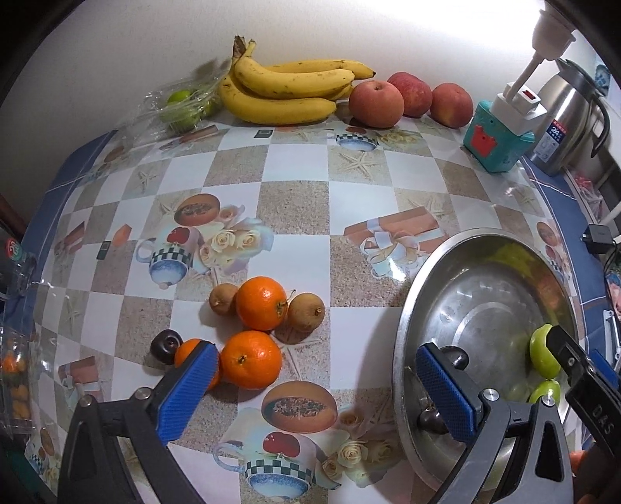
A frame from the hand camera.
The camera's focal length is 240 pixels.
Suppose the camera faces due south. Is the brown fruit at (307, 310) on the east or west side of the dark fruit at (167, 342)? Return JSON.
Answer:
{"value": "west"}
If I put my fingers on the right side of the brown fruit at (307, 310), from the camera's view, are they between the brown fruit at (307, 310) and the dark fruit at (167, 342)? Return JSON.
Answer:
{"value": "no"}
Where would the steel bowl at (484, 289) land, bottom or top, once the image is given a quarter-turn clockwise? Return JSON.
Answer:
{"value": "bottom"}
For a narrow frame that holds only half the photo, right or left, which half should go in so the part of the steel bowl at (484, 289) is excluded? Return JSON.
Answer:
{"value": "left"}
